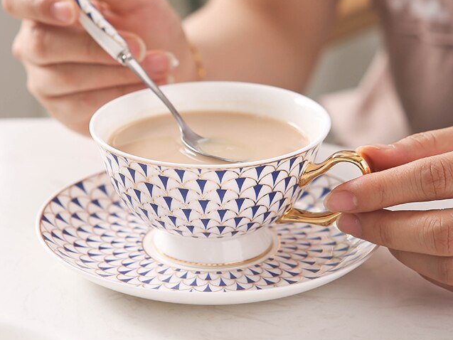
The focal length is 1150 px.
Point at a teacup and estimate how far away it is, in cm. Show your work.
Position in the image: (217, 190)
Endpoints: (111, 180), (369, 171)
Span in pixels = sqrt((369 - 111)^2 + (180 - 171)^2) = 258 px
True span ≈ 10.5 cm
Distance from the camera = focal length * true span / span in pixels = 1150 * 10.5 / 258 = 46.8 cm
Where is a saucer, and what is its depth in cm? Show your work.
Position in the image: (142, 274)
Endpoints: (40, 237), (361, 263)
Span in pixels = sqrt((361 - 40)^2 + (263 - 237)^2) = 322 px
True span ≈ 13.5 cm
Distance from the camera = focal length * true span / span in pixels = 1150 * 13.5 / 322 = 48.2 cm
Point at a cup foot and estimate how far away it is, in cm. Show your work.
Position in the image: (211, 250)
Endpoints: (144, 250), (278, 248)
Span in pixels = sqrt((278 - 144)^2 + (250 - 248)^2) = 134 px
True span ≈ 5.5 cm
Distance from the camera = focal length * true span / span in pixels = 1150 * 5.5 / 134 = 47.2 cm
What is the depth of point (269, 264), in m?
0.475
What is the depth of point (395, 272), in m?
0.483
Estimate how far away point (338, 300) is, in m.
0.460
